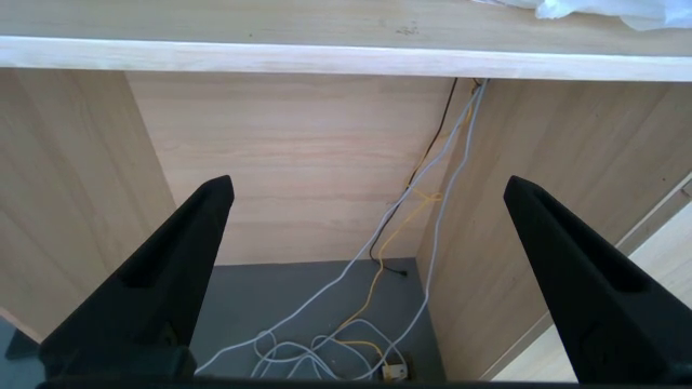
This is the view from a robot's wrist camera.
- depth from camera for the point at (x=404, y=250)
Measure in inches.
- Around 47.3 in
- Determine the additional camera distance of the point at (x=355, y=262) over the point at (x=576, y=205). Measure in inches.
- Around 26.7 in
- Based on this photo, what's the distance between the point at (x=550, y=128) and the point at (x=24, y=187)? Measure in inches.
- Around 30.7 in
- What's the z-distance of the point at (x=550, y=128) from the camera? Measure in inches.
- Around 22.9 in
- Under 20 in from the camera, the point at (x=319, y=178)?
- No
